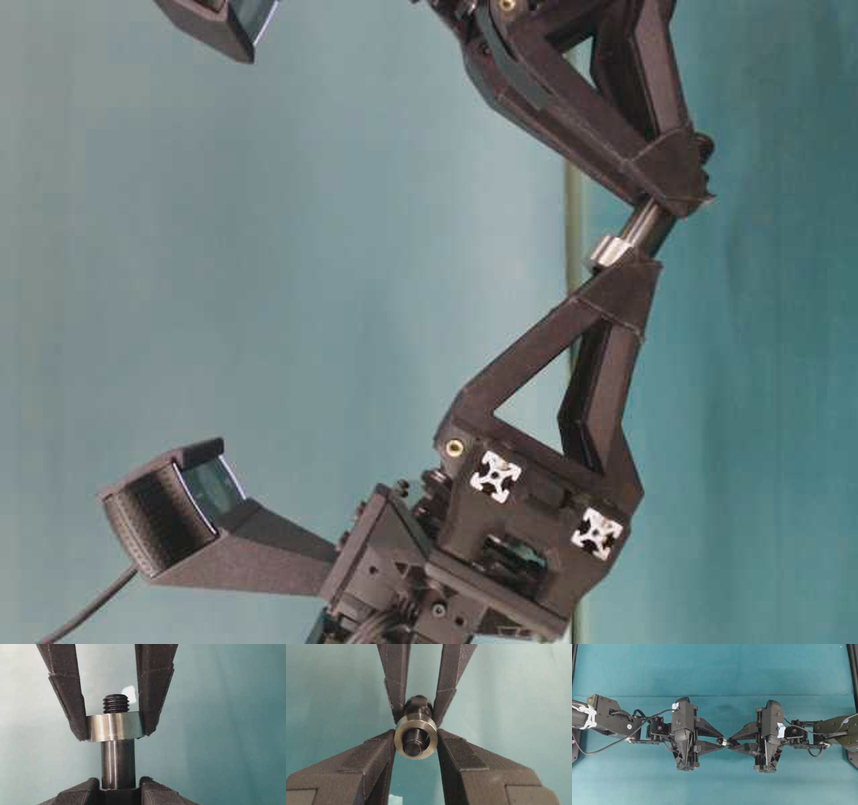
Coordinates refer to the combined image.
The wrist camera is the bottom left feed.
The overall length of the washer at (x=114, y=727) works out to 1.9 centimeters.
The segment joining the shaft at (x=118, y=761) and the washer at (x=114, y=727) has a length of 1.3 centimeters.
The camera's distance to the washer at (x=114, y=727) comes out to 13.3 centimeters.
